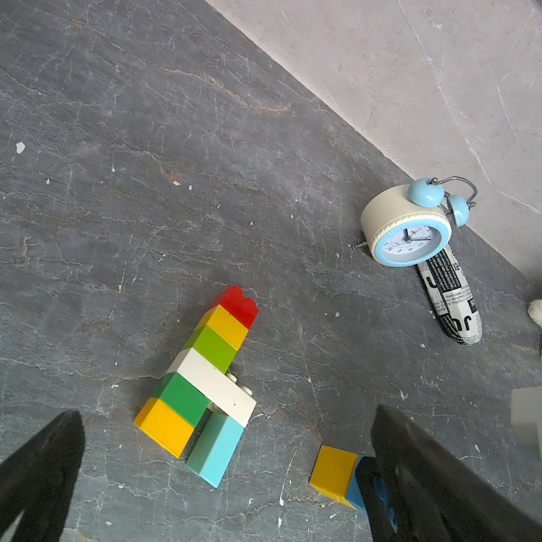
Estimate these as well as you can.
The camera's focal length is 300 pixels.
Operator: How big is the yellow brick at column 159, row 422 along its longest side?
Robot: 1.4 inches
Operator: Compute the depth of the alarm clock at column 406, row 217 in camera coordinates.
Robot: 12.6 inches
